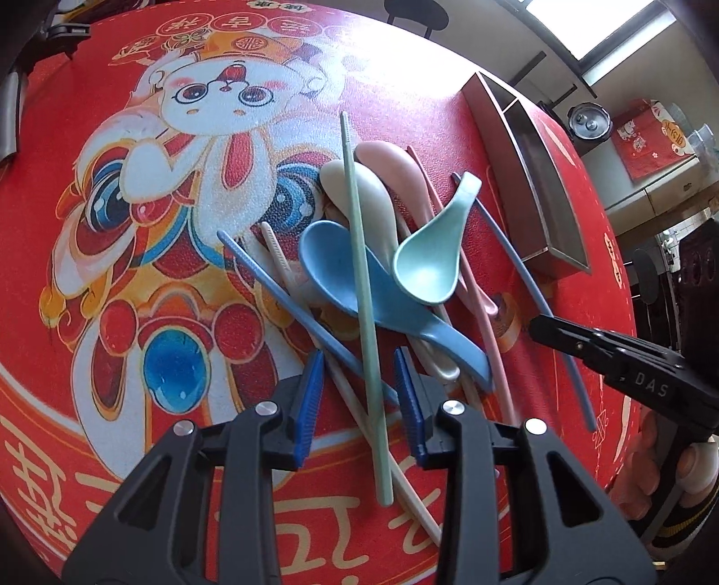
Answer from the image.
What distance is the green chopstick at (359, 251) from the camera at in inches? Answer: 5.1 in
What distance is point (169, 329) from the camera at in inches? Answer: 4.2 in
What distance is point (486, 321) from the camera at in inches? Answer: 5.9 in
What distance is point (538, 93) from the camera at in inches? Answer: 39.7 in
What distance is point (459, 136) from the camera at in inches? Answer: 9.5 in
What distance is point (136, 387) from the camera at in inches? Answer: 3.6 in
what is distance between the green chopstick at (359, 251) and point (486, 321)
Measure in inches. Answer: 3.4 in
